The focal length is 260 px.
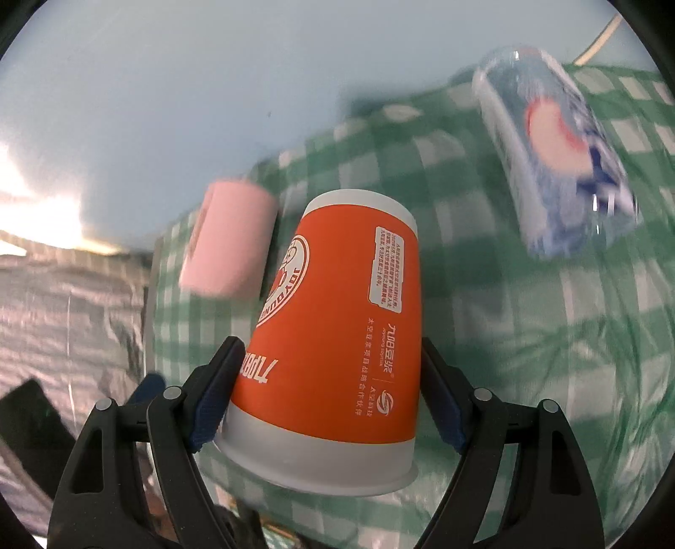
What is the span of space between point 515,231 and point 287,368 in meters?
0.141

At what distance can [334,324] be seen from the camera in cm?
8.2

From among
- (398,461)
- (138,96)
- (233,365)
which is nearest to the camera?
(398,461)

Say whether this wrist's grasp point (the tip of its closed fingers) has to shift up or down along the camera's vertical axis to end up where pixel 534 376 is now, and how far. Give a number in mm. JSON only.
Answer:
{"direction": "down", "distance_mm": 19}

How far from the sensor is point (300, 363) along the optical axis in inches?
3.02

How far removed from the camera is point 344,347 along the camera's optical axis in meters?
0.079

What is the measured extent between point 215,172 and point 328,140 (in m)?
0.165

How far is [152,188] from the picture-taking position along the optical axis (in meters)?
0.313

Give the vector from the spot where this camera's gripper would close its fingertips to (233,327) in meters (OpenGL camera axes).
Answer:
(-0.098, -0.017, -0.122)

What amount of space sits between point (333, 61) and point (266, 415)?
233 millimetres

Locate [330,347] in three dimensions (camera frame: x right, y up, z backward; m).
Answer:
(0.001, -0.022, -0.079)

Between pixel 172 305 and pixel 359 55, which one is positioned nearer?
pixel 359 55

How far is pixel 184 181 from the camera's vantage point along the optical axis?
311mm

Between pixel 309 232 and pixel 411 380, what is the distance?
0.070m

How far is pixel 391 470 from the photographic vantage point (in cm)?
6.5

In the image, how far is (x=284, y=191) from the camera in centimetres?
24.5

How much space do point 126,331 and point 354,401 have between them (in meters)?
0.703

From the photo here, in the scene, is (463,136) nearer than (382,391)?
No

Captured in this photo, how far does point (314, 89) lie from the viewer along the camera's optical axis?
0.188 metres

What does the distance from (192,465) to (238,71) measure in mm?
249

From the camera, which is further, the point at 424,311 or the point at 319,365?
the point at 424,311

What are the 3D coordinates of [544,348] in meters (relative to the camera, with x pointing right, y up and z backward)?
(0.118, -0.040, -0.101)

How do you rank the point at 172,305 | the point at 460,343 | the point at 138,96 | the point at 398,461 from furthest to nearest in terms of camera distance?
1. the point at 172,305
2. the point at 138,96
3. the point at 460,343
4. the point at 398,461

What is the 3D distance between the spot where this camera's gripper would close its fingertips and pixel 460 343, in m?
0.074

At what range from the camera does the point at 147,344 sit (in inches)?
16.35

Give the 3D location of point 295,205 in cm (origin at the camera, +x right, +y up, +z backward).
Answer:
(-2.9, 6.3, -23.1)

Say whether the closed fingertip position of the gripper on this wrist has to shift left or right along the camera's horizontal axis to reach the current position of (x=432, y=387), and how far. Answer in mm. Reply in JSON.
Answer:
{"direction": "right", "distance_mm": 38}
